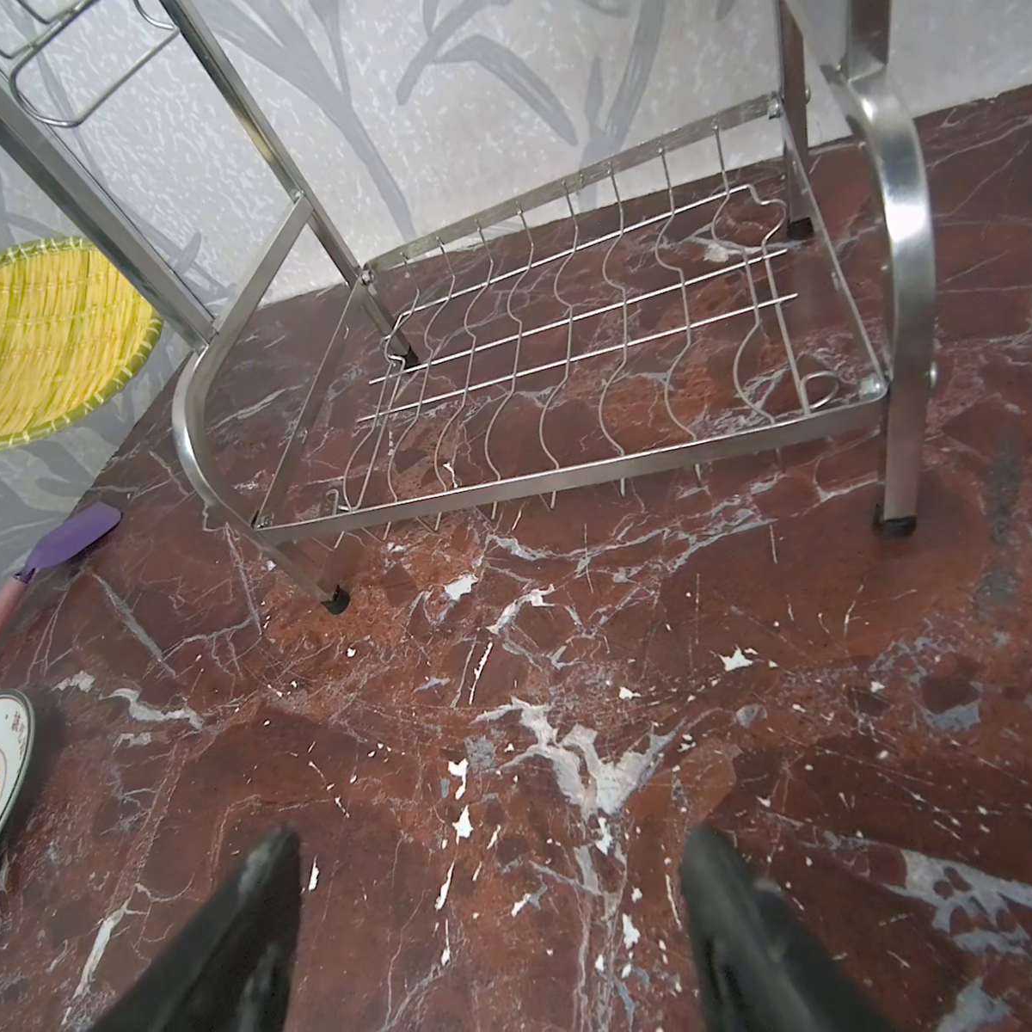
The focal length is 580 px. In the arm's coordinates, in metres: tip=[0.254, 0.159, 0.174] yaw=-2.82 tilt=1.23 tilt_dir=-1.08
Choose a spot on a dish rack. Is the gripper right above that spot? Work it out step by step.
Dish rack: at (645, 334)
Where the gripper would land: (679, 966)
Error right in the image ≈ 0.054 m (measured in the arm's xy plane; from this camera angle, the point appears left of the landing spot)
Error up in the image ≈ 0.334 m
Image right, in the arm's axes = (cos(yaw), sin(yaw)) = (cos(-2.82), sin(-2.82)) = (-0.949, -0.316)
Image up, in the arm's axes = (-sin(yaw), cos(yaw)) = (0.316, -0.949)
Move = error right × image right + error up × image up = 0.054 × (-0.949, -0.316) + 0.334 × (0.316, -0.949) = (0.054, -0.334) m
Target = tip + move = (0.254, 0.159) + (0.054, -0.334) = (0.308, -0.175) m
Length of the move = √(0.054² + (-0.334)²) = 0.338 m
Lined up (within 0.02 m)? 0.338 ≥ 0.02, so no
